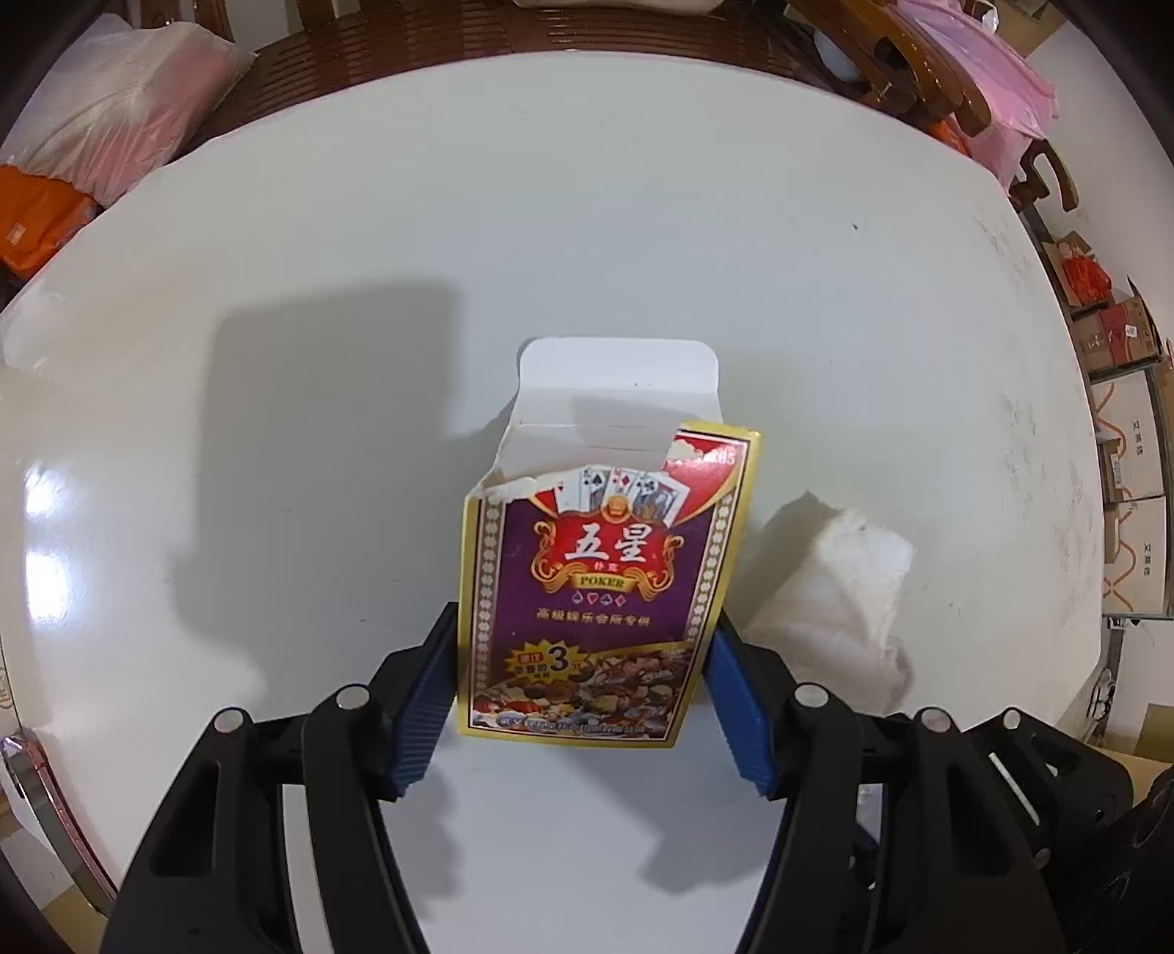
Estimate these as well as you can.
Width across the card box, please. Use m. Roughly is fine. Just the number.

0.06

